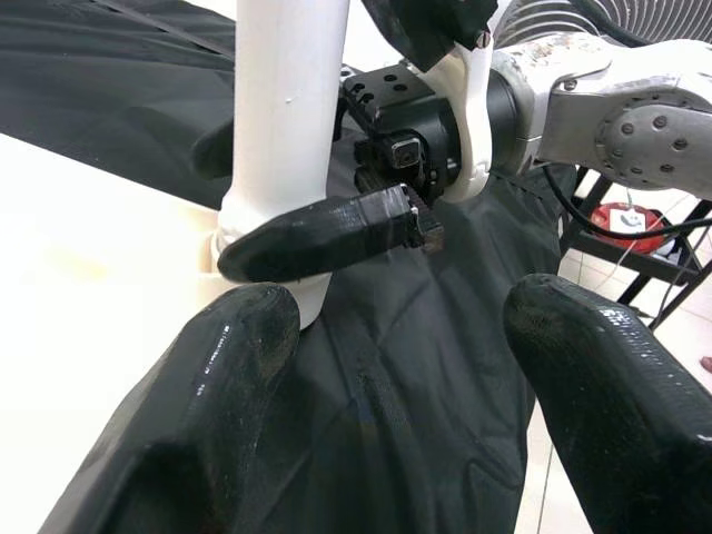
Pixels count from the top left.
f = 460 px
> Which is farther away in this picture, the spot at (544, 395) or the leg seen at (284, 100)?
The leg seen at (284, 100) is farther.
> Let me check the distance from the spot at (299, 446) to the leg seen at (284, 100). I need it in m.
About 0.120 meters, straight-line.
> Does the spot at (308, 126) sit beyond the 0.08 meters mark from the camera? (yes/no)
yes
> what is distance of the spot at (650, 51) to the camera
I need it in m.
Close to 0.191 meters.
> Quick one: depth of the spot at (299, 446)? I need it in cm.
Its depth is about 16.4 centimeters.
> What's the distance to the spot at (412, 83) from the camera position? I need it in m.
The spot at (412, 83) sits about 0.178 meters away.
